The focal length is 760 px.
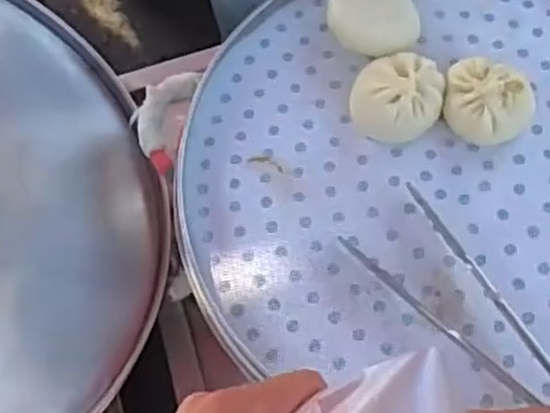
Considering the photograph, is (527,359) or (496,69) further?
(496,69)

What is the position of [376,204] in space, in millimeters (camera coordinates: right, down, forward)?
(87, -2, 640)

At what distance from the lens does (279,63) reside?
0.700 metres

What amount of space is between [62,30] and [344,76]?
11.27 inches

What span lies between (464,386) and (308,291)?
0.467 feet

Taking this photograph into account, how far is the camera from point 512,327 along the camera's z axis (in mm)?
580

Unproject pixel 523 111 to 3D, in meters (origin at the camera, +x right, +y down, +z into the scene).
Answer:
(0.213, -0.081, 0.627)

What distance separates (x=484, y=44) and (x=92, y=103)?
378 millimetres

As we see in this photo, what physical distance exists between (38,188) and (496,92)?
1.296 ft

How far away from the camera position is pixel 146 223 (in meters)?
0.749

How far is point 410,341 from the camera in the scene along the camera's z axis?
0.592 metres

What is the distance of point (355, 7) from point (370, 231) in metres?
0.203

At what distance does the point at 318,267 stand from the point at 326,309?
0.037 meters

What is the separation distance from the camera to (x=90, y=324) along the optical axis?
0.681 m

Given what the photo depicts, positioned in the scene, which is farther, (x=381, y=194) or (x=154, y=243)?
(x=154, y=243)

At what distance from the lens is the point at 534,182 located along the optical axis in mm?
630

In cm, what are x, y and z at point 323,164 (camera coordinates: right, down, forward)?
(4.4, -3.7, 65.9)

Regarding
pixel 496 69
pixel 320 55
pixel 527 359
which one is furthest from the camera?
pixel 320 55

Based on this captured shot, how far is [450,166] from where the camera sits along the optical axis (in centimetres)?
64.2

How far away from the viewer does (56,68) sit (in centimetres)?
73.6

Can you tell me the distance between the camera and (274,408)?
33.2 centimetres

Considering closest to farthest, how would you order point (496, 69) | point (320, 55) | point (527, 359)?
1. point (527, 359)
2. point (496, 69)
3. point (320, 55)

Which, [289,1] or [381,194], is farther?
[289,1]
